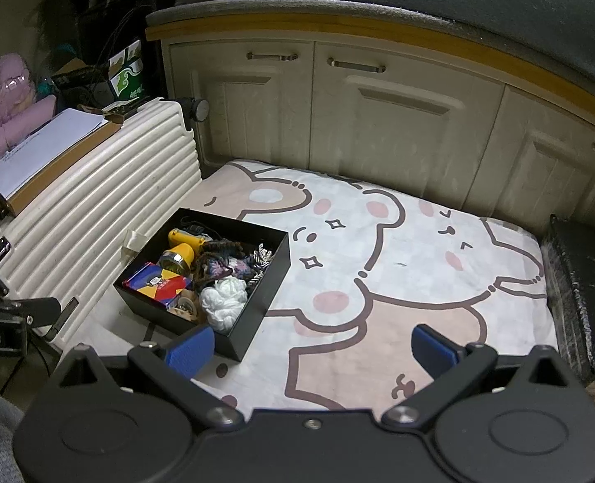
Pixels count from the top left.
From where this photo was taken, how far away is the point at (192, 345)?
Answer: about 11.0cm
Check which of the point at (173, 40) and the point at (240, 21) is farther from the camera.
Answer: the point at (173, 40)
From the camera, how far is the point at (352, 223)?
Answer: about 54.5cm
